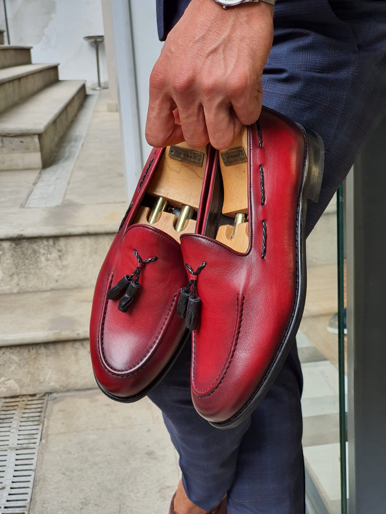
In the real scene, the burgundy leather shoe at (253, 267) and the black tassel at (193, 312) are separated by 0.069 meters, point to point.
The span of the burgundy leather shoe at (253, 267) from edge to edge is 0.106 meters.
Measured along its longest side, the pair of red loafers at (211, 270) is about 0.285 meters.
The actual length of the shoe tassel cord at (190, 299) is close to 0.055 meters.
